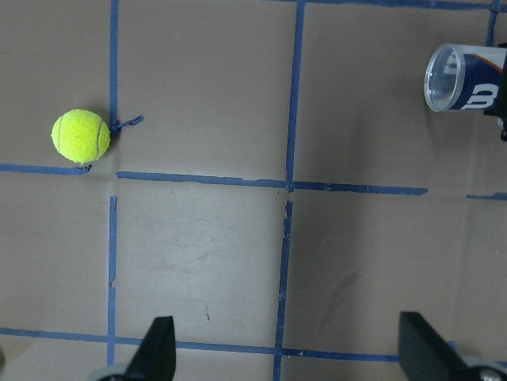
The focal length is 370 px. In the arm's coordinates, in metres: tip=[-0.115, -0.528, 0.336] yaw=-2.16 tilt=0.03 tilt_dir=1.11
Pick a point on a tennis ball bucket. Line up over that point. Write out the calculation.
Tennis ball bucket: pixel (463, 73)
Going straight down, the gripper lands at: (272, 206)
Offset right in the image ≈ 0.207 m
Offset up in the image ≈ 0.158 m
Image right, in the arm's axes = (cos(yaw), sin(yaw)) = (cos(-2.16), sin(-2.16)) = (-0.556, -0.831)
Image up, in the arm's axes = (-sin(yaw), cos(yaw)) = (0.831, -0.556)
Move = offset right × image right + offset up × image up = 0.207 × (-0.556, -0.831) + 0.158 × (0.831, -0.556) = (0.016, -0.260) m
Target = tip + move = (-0.115, -0.528) + (0.016, -0.260) = (-0.099, -0.788) m
Distance to move = √(0.016² + (-0.260)²) = 0.260 m
Already lined up (within 0.02 m)? 0.260 ≥ 0.02, so no
